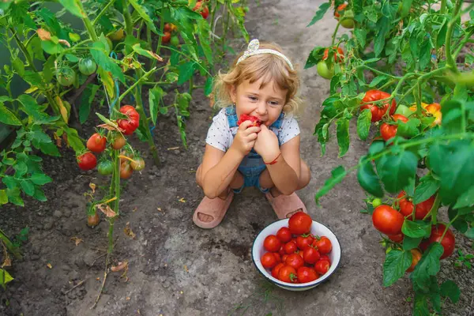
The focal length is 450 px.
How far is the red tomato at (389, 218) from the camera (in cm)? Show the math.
Edge pixels: (371, 219), (404, 219)
Physical span ≈ 9.5 cm
Span in the image = 404 − 371 = 33 px
Distance from the camera = focal length × physical span ÷ span in the image = 450 × 9.5 ÷ 33 = 129.5 cm
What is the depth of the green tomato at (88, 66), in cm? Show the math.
Edge pixels: (78, 66), (96, 66)
Physical span ≈ 5.8 cm
Span in the image = 96 − 78 = 18 px
Distance from the camera = focal length × physical span ÷ span in the image = 450 × 5.8 ÷ 18 = 145.0 cm
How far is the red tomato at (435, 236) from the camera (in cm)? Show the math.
Edge pixels: (443, 223), (422, 251)
Physical span ≈ 10.2 cm
Span in the image = √((443 − 422)² + (251 − 223)²) = 35 px
Distance from the camera = focal length × physical span ÷ span in the image = 450 × 10.2 ÷ 35 = 131.1 cm
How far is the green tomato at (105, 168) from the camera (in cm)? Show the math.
Edge pixels: (96, 167), (113, 167)
Physical span ≈ 6.1 cm
Span in the image = 113 − 96 = 17 px
Distance from the camera = focal length × physical span ÷ span in the image = 450 × 6.1 ÷ 17 = 161.5 cm
